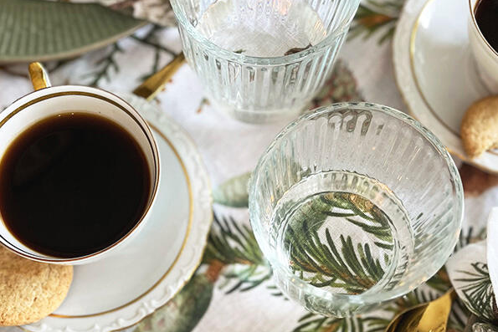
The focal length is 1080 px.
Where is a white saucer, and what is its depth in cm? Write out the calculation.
Pixel: (139, 256)
Edge pixels: (26, 326), (209, 198)
Size in the image = √((209 − 26)² + (326 − 198)²) = 223 px
True size ≈ 10.7 cm
Distance = focal length × true size ÷ size in the image = 1080 × 10.7 ÷ 223 = 51.8 cm
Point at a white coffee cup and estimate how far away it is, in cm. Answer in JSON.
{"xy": [29, 118], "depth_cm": 50.0}
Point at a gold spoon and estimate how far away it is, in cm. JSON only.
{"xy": [432, 318], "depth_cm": 51.1}
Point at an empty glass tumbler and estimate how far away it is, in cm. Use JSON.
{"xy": [263, 2], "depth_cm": 54.6}
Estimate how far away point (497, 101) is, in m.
0.527
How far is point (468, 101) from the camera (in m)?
0.544
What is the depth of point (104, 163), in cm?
51.1
